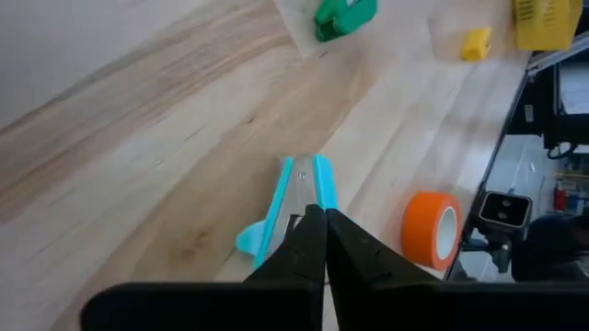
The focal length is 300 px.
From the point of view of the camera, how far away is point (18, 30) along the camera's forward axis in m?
0.10

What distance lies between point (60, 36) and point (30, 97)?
0.02 m

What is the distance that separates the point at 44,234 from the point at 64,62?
0.206 ft

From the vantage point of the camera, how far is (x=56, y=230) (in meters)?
0.11

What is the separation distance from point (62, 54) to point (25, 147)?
35mm

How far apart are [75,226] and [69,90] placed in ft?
0.17

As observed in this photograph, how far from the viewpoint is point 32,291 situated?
4.12 inches

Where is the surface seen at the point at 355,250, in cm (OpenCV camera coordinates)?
(1.4, 2.0, 7.2)

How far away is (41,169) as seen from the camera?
0.10m

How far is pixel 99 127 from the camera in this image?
11.8 centimetres

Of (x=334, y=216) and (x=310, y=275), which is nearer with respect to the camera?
(x=310, y=275)

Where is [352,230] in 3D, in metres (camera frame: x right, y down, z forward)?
(0.016, 0.018, 0.085)

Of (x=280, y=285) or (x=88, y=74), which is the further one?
(x=88, y=74)

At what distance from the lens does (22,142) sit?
100 millimetres

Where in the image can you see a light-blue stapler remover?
(296,199)

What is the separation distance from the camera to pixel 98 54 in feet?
0.38

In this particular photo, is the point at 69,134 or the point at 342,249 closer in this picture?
the point at 342,249

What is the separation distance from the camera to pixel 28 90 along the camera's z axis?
0.10m
